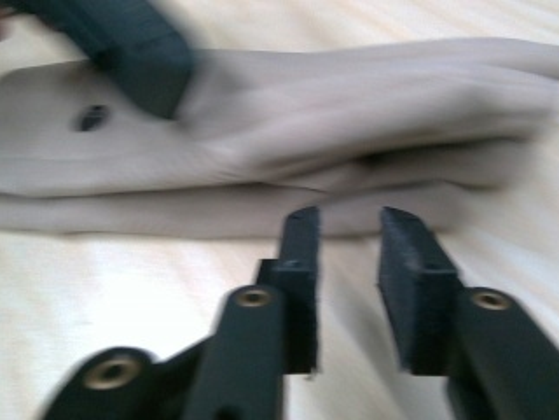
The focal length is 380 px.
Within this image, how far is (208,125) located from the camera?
0.141 m

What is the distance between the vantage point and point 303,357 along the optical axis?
72mm

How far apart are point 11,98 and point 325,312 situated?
0.526 ft

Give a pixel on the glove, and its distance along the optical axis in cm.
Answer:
(292,149), 10.9 cm

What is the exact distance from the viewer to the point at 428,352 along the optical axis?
0.231ft

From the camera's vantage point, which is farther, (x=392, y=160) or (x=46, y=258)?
(x=46, y=258)

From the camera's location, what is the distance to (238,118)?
13.6 cm

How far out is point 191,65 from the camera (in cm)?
10.7

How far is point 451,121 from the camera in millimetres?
92

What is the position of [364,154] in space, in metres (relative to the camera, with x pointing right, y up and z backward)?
(0.026, 0.017, -0.113)

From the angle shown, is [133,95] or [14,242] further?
[14,242]

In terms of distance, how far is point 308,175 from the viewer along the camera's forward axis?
118 millimetres

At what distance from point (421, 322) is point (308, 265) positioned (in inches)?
0.94

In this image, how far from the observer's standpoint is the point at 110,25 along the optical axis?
0.111m

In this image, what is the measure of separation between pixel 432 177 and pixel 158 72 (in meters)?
0.091

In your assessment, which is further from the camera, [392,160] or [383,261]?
[392,160]

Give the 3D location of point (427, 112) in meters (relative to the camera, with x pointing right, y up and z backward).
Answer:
(0.036, 0.024, -0.091)

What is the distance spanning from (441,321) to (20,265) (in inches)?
6.75
